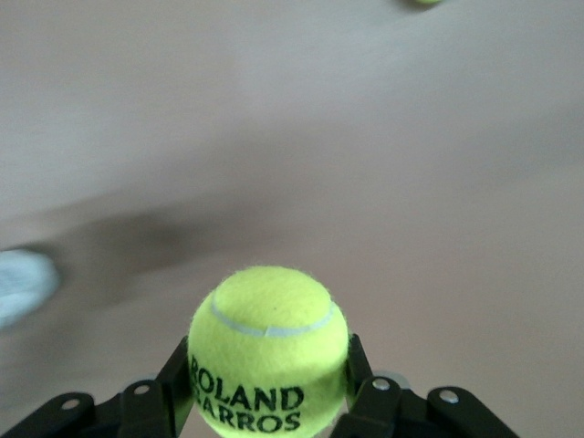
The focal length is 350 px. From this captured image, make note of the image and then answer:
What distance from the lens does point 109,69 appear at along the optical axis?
38.7 centimetres

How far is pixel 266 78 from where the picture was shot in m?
0.389

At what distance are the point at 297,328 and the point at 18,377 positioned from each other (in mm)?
621

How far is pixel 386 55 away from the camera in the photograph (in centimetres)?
38.0

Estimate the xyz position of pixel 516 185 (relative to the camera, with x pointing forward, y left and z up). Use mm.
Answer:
(426, -271, 42)

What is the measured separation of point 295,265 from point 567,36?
39.5 cm

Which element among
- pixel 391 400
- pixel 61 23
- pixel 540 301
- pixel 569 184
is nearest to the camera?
pixel 391 400

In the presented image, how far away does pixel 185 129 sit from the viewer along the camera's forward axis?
409 mm

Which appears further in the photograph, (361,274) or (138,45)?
(361,274)

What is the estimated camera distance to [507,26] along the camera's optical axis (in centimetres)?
36.8

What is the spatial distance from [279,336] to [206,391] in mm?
33

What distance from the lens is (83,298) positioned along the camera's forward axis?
1.603 feet

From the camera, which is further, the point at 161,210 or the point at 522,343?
the point at 522,343

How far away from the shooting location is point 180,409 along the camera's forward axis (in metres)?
0.125

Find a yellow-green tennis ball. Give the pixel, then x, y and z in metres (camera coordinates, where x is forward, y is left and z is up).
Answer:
[268, 351], at (0.122, 0.009, -0.046)

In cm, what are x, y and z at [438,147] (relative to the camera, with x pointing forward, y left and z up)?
(41.2, -16.9, 8.6)

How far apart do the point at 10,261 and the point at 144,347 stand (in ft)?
0.676

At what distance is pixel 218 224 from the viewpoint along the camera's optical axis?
44.9cm
